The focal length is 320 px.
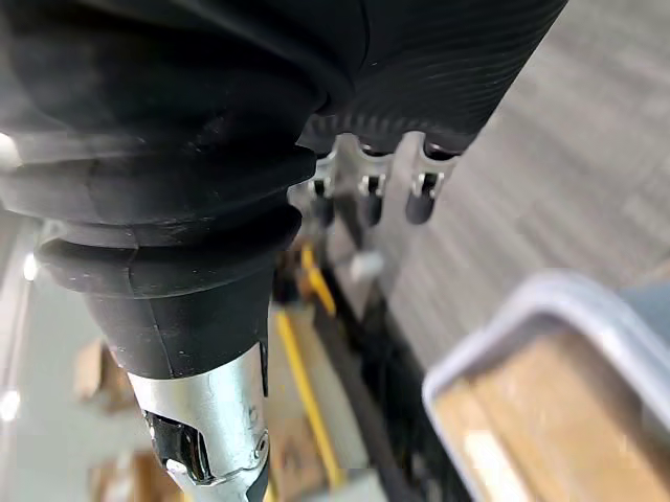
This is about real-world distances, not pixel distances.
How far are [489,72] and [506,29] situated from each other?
11 millimetres

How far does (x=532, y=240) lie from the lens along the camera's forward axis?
82.5 centimetres

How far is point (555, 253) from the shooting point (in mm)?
781

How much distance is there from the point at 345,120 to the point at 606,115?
0.765m

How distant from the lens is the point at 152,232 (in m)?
0.058

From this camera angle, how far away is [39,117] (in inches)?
1.72

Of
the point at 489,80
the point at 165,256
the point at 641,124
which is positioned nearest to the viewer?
the point at 165,256

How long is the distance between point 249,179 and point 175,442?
0.240 ft

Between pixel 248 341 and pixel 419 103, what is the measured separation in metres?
0.082

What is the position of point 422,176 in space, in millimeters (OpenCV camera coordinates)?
(49, -45, 162)

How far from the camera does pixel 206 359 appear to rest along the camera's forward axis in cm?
7.7

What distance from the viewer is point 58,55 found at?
1.49 inches

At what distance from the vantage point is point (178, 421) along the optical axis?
8.2cm

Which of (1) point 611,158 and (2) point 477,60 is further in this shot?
(1) point 611,158

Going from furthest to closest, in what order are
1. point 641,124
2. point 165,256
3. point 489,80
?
point 641,124
point 489,80
point 165,256

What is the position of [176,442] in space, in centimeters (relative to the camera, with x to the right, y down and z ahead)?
(-4.0, 4.7, 8.4)

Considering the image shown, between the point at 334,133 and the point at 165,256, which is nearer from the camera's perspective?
the point at 165,256

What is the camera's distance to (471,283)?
108.2 centimetres

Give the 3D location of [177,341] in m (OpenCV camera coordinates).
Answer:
(-0.034, 0.017, 0.072)

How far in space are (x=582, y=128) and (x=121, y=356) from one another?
2.822 ft

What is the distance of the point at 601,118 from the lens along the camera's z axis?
60.9 centimetres
